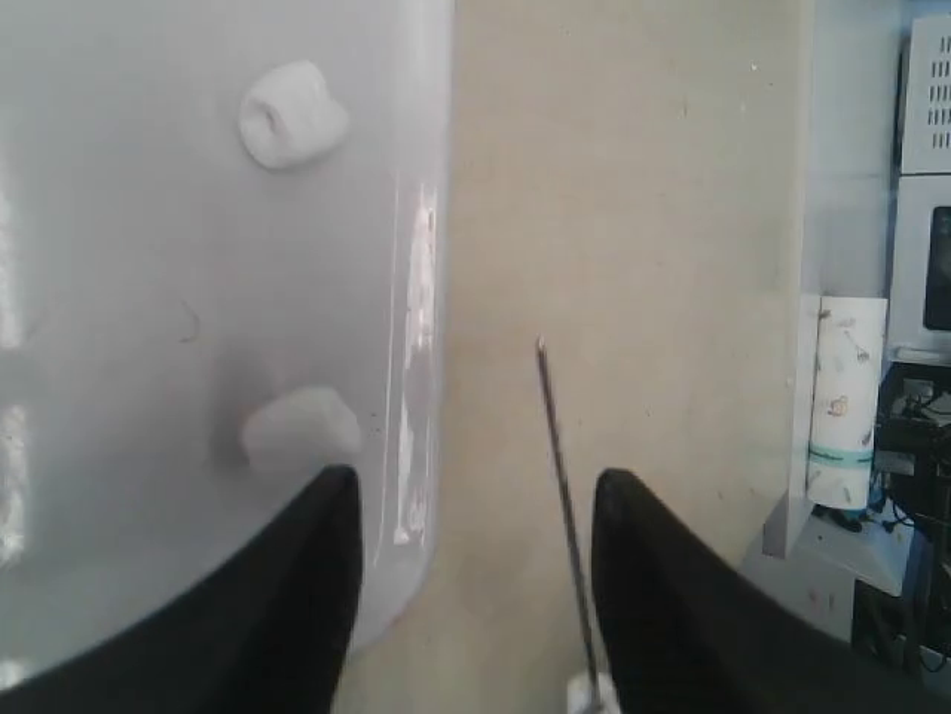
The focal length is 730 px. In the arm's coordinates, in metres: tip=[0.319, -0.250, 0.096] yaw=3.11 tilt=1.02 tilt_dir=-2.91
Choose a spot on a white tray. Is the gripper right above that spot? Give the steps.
White tray: pixel (180, 268)
Going straight down, the gripper lands at: (128, 428)
Error right in the picture ≈ 0.016 m
Error up in the picture ≈ 0.037 m
Picture right, in the arm's axes = (cos(yaw), sin(yaw)) = (cos(3.11), sin(3.11)) = (-1.000, 0.032)
Picture up, in the arm's axes = (-sin(yaw), cos(yaw)) = (-0.032, -1.000)
Move = error right × picture right + error up × picture up = 0.016 × (-1.000, 0.032) + 0.037 × (-0.032, -1.000) = (-0.017, -0.036) m
Target = tip + move = (0.319, -0.250) + (-0.017, -0.036) = (0.302, -0.286) m
Distance to move = √((-0.017)² + (-0.036)²) = 0.040 m
Lined up (within 0.02 m)? 0.040 ≥ 0.02, so no
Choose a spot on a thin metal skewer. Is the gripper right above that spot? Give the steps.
Thin metal skewer: pixel (563, 493)
Going straight down, the gripper lands at: (128, 428)
Error right in the picture ≈ 0.218 m
Error up in the picture ≈ -0.083 m
Picture right, in the arm's axes = (cos(yaw), sin(yaw)) = (cos(3.11), sin(3.11)) = (-1.000, 0.032)
Picture up, in the arm's axes = (-sin(yaw), cos(yaw)) = (-0.032, -1.000)
Move = error right × picture right + error up × picture up = 0.218 × (-1.000, 0.032) + (-0.083) × (-0.032, -1.000) = (-0.215, 0.090) m
Target = tip + move = (0.319, -0.250) + (-0.215, 0.090) = (0.104, -0.160) m
Distance to move = √((-0.215)² + 0.090²) = 0.233 m
Lined up (within 0.02 m)? 0.233 ≥ 0.02, so no
